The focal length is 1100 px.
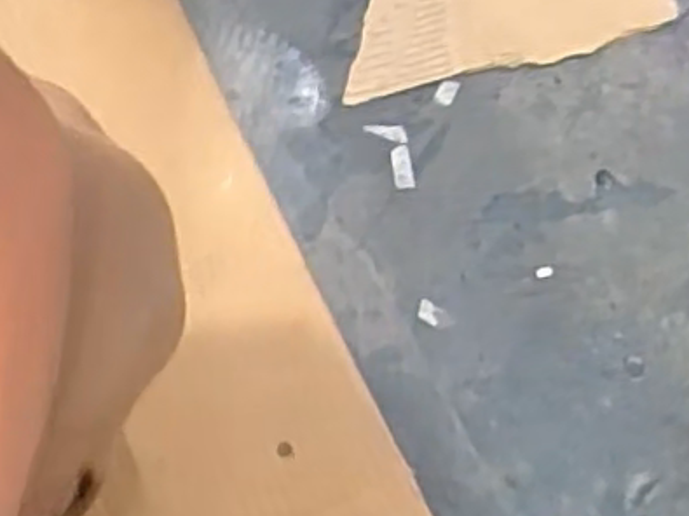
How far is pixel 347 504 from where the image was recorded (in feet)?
2.038

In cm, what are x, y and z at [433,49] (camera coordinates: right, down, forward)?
(5.9, -13.9, 72.7)

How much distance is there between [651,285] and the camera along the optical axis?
2.230 feet

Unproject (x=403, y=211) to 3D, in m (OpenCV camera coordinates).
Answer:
(0.038, -0.030, 0.700)

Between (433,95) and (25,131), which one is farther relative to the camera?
(433,95)

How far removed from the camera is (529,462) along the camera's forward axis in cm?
64.3

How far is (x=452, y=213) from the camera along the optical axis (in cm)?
69.7

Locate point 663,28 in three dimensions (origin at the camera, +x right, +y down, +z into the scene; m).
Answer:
(0.210, -0.151, 0.726)

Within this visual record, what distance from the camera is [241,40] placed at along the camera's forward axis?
2.406 ft

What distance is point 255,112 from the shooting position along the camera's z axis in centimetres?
71.8

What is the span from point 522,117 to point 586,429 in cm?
20.4

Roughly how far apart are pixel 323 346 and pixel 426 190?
0.126m

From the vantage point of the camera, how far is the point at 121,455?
63.8cm

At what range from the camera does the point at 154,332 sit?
0.316 metres

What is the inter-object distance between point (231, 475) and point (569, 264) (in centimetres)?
24.3

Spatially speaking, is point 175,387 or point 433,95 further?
point 433,95

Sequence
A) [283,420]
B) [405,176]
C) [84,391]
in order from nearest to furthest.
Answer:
[84,391] → [283,420] → [405,176]

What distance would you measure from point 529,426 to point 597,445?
4.0 centimetres

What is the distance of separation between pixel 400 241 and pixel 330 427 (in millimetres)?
129

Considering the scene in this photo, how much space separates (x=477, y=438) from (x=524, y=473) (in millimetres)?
33

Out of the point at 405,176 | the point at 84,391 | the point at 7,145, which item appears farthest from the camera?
the point at 405,176

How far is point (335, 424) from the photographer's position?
0.640 metres

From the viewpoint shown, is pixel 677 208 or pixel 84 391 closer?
pixel 84 391
